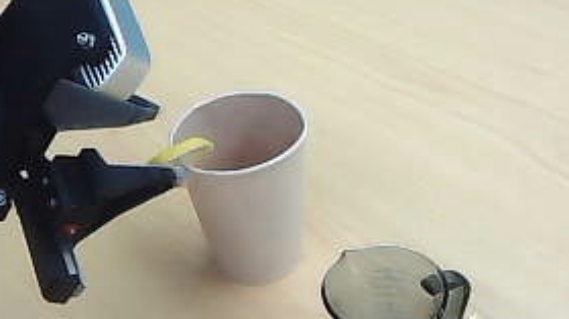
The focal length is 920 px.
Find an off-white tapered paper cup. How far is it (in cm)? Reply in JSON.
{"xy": [248, 181], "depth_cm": 48.5}
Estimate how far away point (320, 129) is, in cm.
64.9
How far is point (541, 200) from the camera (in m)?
0.559
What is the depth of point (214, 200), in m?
0.499
